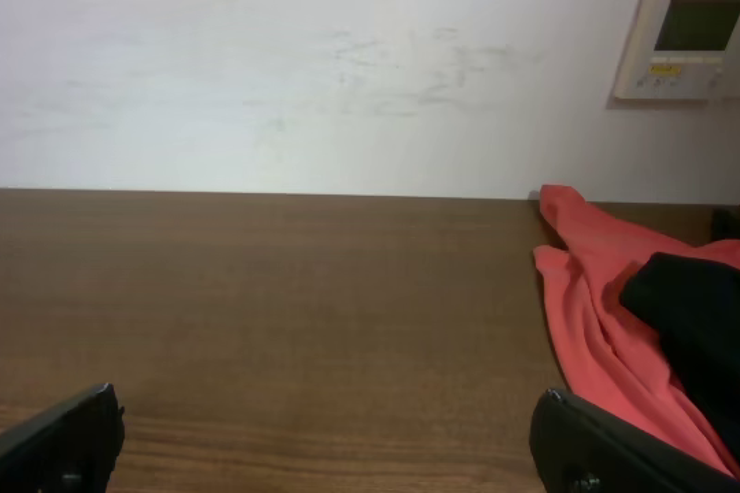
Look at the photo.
How far does the dark garment seen at (x=700, y=300) sit from the gripper fingertips in metres? Leave out the unit. Answer: 0.373
